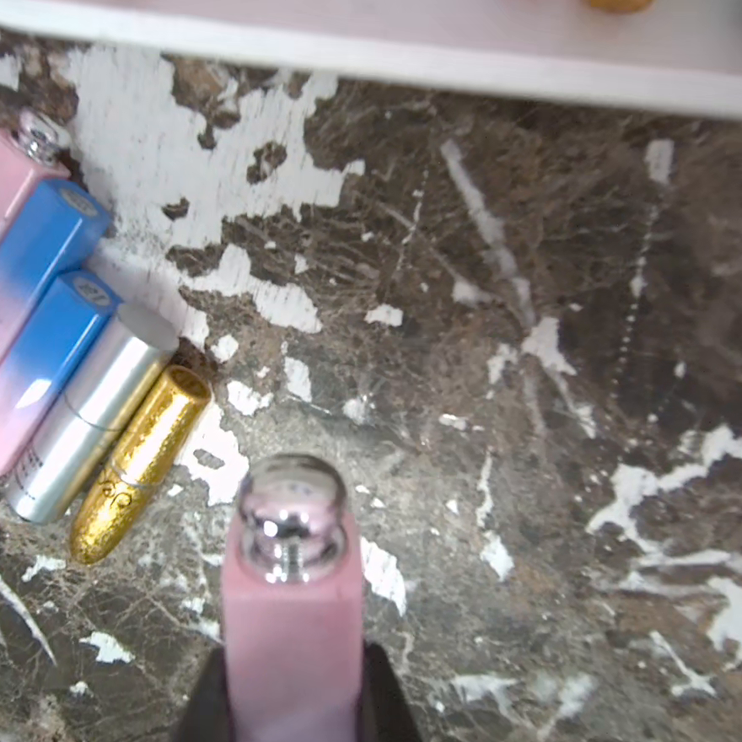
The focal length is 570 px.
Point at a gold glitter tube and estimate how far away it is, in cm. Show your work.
Location: (145, 453)
Endpoints: (80, 561), (192, 372)
Apparent size = √((192 − 80)² + (561 − 372)²) = 220 px
True size ≈ 7.2 cm
Depth = focal length × true size / apparent size = 570 × 7.2 / 220 = 18.7 cm
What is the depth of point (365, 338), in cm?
18.1
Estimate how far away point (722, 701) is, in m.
0.177
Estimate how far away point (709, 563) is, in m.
0.171
